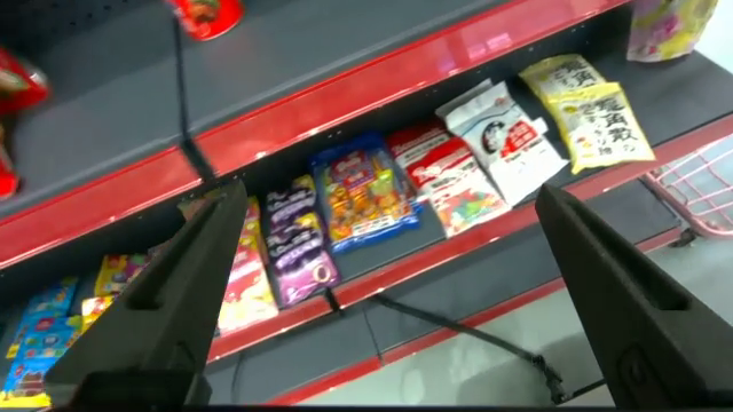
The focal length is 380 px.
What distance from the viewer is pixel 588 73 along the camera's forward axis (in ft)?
2.484

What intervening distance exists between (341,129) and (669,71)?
0.672 meters

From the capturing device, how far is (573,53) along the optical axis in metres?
0.812

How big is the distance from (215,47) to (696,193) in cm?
135.8

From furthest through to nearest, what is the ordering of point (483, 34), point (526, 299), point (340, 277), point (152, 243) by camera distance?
point (526, 299), point (152, 243), point (340, 277), point (483, 34)

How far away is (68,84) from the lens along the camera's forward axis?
16.93 inches

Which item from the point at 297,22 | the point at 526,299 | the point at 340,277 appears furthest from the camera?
the point at 526,299

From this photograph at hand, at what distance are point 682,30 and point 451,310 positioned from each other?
30.37 inches

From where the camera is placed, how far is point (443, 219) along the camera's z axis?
67.6 centimetres

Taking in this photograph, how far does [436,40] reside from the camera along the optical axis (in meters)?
0.319

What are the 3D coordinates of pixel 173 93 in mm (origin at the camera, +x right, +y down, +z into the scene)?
(-188, -119, 366)

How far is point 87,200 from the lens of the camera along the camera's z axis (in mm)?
333

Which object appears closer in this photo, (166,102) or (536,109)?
(166,102)

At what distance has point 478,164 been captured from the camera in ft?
2.356

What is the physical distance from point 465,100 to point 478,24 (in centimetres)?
48.9

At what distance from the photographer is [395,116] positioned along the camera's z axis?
0.790 meters

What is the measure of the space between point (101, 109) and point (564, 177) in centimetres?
69.2

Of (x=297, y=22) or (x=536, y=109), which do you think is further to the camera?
(x=536, y=109)

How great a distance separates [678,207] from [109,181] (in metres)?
1.228

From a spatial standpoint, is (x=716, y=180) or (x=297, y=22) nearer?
(x=297, y=22)

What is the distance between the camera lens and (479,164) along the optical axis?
28.28 inches

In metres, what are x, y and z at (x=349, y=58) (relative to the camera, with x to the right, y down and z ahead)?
(-0.013, -0.132, 0.317)

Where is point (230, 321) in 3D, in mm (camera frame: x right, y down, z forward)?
(-242, 192, 674)
